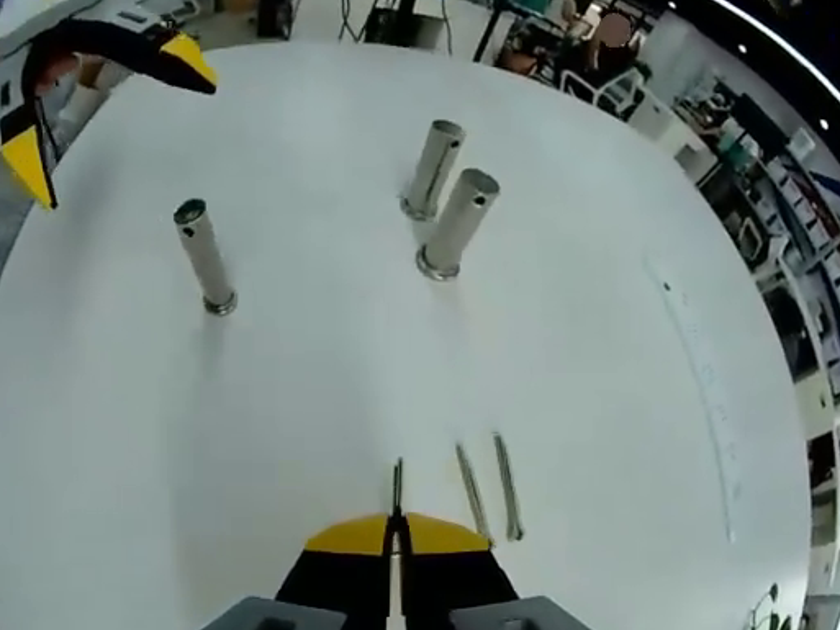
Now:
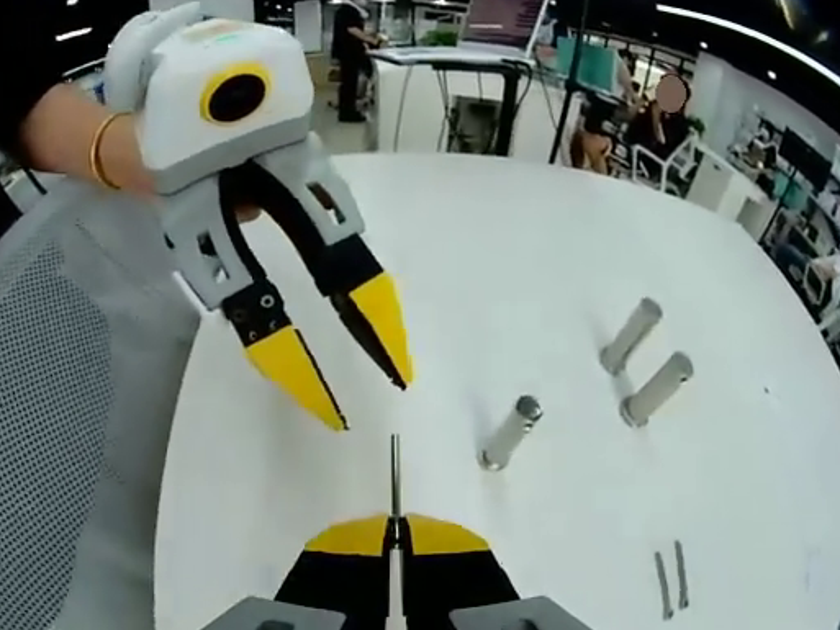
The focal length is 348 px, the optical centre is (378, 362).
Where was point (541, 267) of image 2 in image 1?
[356, 123]
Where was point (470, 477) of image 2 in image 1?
[191, 320]
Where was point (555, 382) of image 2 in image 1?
[325, 222]
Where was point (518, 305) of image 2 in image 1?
[307, 154]
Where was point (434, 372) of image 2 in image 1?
hidden
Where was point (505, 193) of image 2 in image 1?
[351, 69]
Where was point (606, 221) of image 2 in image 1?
[471, 96]
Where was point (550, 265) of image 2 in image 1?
[370, 122]
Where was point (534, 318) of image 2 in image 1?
[323, 164]
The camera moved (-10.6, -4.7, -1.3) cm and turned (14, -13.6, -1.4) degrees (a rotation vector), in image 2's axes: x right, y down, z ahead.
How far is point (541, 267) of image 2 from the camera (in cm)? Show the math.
Same point in image 1: (356, 123)
Lens distortion: too large to triangulate
Estimated depth ≈ 29.5 cm
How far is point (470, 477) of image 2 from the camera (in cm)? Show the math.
Same point in image 1: (191, 320)
Lens distortion: too large to triangulate
Estimated depth ≈ 18.4 cm
